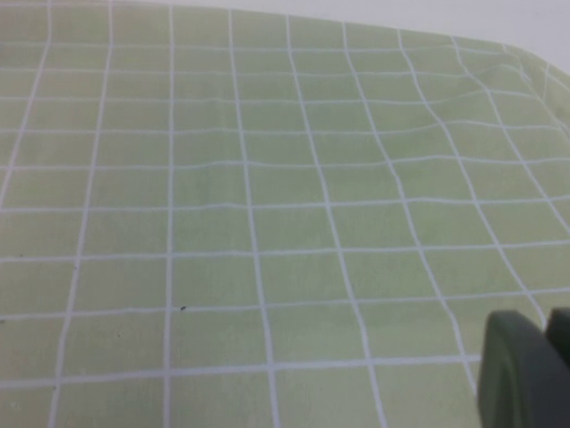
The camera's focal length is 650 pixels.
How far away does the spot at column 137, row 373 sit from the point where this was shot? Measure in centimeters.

approx. 30.4 cm

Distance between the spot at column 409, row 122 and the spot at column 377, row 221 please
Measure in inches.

approx. 4.7 in

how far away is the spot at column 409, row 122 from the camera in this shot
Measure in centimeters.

approx. 49.1 cm

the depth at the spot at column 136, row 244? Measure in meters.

approx. 0.367 m

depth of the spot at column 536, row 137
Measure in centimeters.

approx. 48.8 cm

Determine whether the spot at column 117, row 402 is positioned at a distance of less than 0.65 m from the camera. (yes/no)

yes

